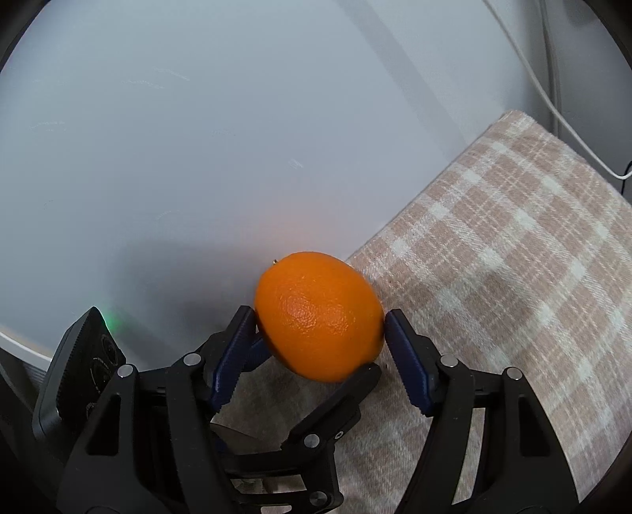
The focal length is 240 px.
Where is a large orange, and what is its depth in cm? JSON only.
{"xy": [319, 313], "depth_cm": 10.1}
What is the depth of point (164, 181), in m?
0.093
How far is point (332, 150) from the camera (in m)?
0.119
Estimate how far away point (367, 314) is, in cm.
10.5
